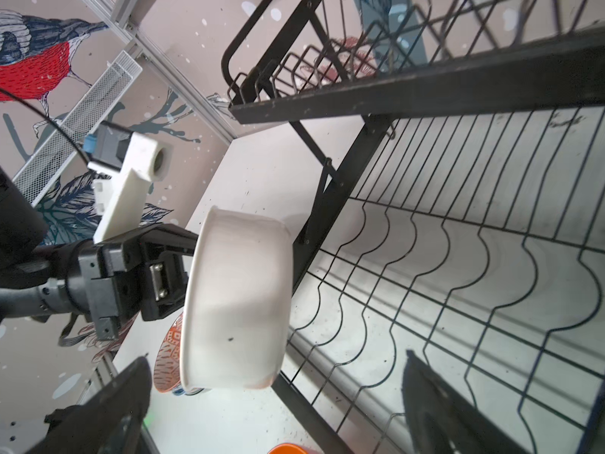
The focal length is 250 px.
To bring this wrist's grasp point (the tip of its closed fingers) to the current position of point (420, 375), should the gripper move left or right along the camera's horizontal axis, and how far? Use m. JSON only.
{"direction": "right", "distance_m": 0.048}

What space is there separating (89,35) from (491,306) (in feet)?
3.069

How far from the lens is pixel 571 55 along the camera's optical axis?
8.2cm

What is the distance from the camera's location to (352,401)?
0.283m

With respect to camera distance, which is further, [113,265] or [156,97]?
[156,97]

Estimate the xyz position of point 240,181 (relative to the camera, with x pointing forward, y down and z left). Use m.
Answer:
(0.688, -0.118, 0.174)

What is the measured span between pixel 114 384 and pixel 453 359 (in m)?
0.274

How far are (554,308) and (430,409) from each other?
0.739 ft

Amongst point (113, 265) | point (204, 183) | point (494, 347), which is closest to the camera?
point (113, 265)

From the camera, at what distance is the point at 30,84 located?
511 mm

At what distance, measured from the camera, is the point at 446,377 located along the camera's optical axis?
0.250m

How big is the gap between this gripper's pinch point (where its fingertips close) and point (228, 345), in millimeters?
40

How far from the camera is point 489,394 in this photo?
231 mm

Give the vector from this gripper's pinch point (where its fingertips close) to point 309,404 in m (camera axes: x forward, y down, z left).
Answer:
(0.199, 0.139, -0.017)

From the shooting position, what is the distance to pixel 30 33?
504 mm

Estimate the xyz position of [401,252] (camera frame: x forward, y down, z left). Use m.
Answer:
(0.319, 0.029, -0.116)

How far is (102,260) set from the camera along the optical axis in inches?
6.43

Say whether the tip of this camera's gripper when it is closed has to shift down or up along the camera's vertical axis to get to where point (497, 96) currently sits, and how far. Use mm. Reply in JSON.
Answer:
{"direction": "up", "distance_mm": 94}

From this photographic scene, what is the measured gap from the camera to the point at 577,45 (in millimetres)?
80

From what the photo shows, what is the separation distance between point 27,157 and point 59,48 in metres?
0.254

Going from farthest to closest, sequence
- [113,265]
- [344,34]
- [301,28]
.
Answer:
[344,34] > [301,28] > [113,265]

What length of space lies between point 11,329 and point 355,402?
75.9 centimetres

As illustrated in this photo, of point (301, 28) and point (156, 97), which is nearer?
point (301, 28)

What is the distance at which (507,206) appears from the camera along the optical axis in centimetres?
27.6

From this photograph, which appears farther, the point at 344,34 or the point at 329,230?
the point at 344,34

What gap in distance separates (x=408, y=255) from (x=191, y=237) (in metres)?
0.241

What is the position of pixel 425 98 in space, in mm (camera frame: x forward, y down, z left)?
(117, -53, -53)
